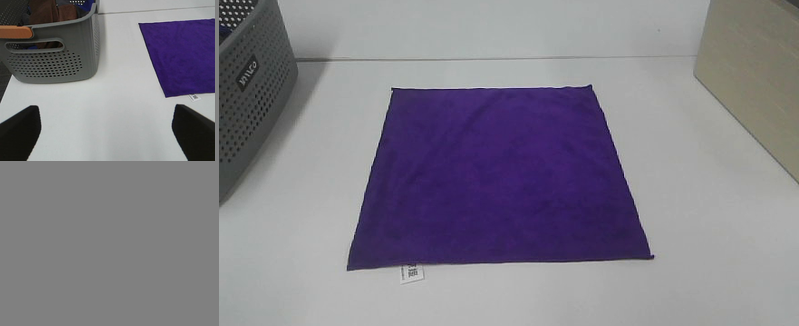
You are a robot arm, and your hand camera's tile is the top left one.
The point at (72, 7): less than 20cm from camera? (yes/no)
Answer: no
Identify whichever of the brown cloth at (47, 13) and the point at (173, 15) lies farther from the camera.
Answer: the point at (173, 15)
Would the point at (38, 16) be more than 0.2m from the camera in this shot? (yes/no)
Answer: yes
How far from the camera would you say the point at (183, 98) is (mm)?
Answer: approximately 412mm
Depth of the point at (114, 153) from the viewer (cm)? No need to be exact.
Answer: approximately 34cm
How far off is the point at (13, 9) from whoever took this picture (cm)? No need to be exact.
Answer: approximately 50cm
